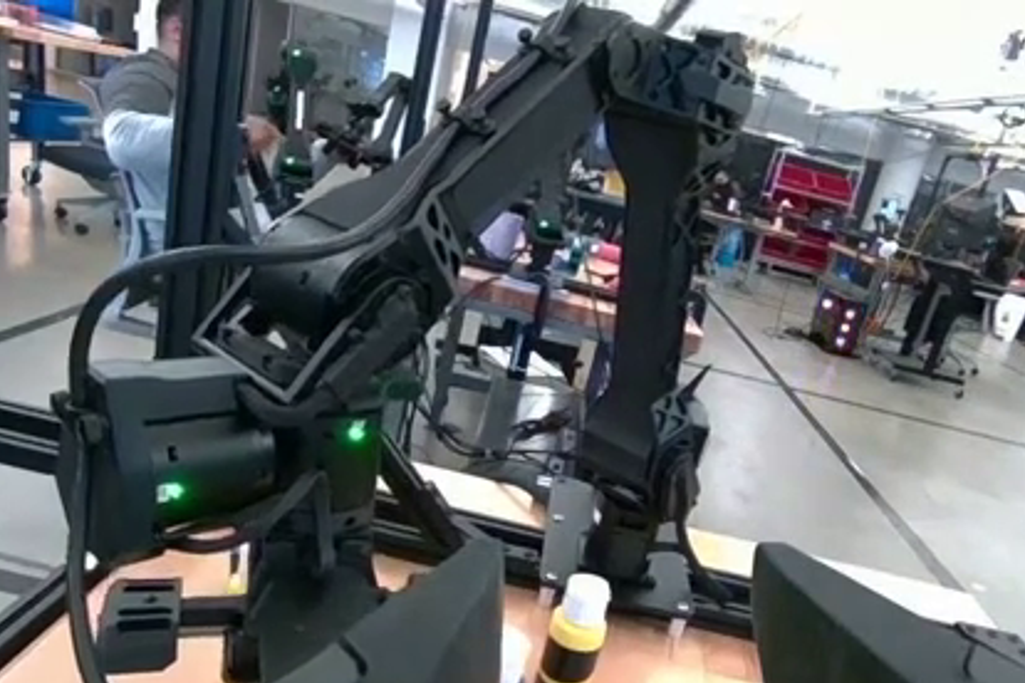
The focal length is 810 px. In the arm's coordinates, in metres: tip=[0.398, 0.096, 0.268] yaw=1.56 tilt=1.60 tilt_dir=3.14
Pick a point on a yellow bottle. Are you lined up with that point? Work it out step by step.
Yellow bottle: pixel (578, 627)
Going straight down, the gripper lands: below the picture
Gap right in the picture ≈ 0.043 m
Gap up in the picture ≈ 0.318 m
Picture right, in the arm's axes = (cos(yaw), sin(yaw)) = (cos(1.56), sin(1.56)) = (0.011, 1.000)
Picture up, in the arm's axes = (-sin(yaw), cos(yaw)) = (-1.000, 0.011)
Move = gap right * picture right + gap up * picture up = 0.043 * (0.011, 1.000) + 0.318 * (-1.000, 0.011) = (-0.318, 0.046) m
Target = tip + move = (0.398, 0.096) + (-0.318, 0.046) = (0.080, 0.142) m
Distance to move = sqrt((-0.318)^2 + 0.046^2) = 0.321 m
Lined up (within 0.02 m)? 0.321 >= 0.02, so no
